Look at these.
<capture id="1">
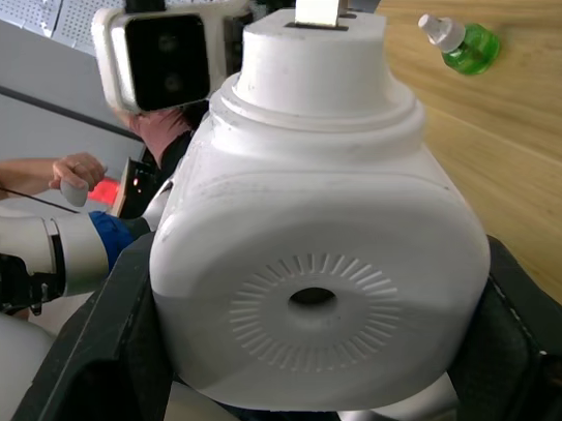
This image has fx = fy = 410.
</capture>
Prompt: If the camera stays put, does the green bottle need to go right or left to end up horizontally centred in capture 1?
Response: Left

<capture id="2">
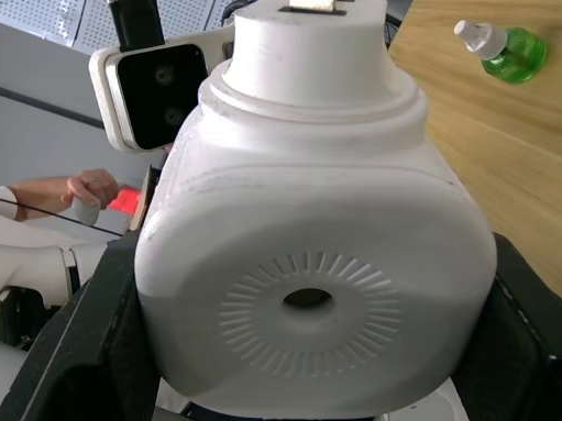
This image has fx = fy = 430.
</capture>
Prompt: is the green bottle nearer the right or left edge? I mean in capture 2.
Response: Right

